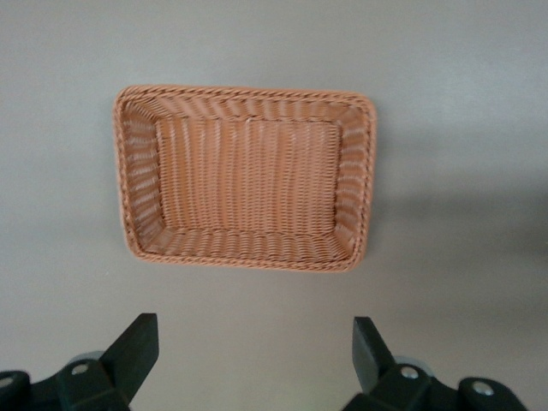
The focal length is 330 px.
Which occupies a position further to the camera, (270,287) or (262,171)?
(270,287)

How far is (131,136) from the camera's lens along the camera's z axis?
455mm

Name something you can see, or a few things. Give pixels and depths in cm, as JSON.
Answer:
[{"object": "brown basket", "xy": [248, 176], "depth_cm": 50.5}]

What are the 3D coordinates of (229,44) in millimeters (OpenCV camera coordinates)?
(-67, -231, 462)

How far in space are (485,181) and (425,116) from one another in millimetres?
137

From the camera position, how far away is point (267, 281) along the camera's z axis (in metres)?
0.550

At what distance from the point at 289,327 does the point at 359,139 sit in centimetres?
33.3

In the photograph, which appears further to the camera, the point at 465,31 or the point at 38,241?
the point at 38,241

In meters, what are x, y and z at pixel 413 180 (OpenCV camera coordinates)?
(0.207, -0.044, 0.499)

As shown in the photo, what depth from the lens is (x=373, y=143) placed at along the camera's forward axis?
42.8cm

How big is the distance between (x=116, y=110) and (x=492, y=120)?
52.1cm

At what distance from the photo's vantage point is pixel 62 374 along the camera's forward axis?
10.2 cm

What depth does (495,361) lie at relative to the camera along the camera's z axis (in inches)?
22.44

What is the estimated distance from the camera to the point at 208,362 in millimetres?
593

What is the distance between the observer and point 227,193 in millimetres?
513

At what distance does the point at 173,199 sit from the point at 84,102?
192 mm

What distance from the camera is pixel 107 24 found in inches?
18.18

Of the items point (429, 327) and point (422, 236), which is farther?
point (429, 327)
